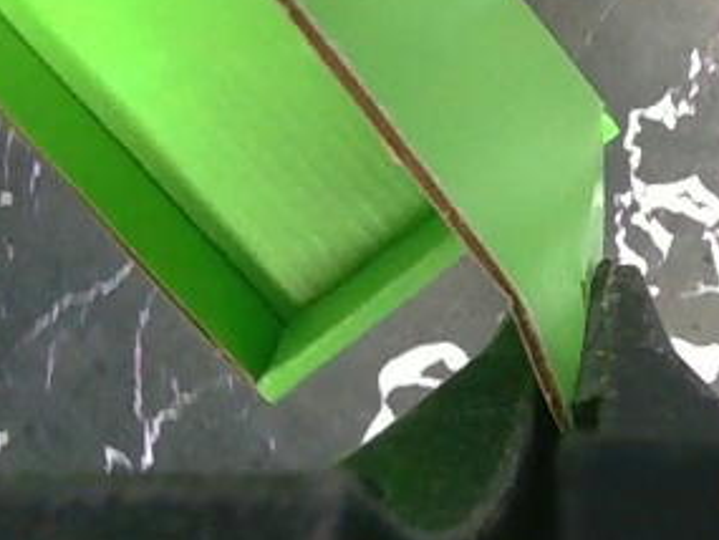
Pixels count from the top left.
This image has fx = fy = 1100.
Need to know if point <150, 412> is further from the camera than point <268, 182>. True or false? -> true
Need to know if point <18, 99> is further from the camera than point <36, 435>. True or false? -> false
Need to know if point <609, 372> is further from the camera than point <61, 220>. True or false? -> false
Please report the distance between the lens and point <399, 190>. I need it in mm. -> 217
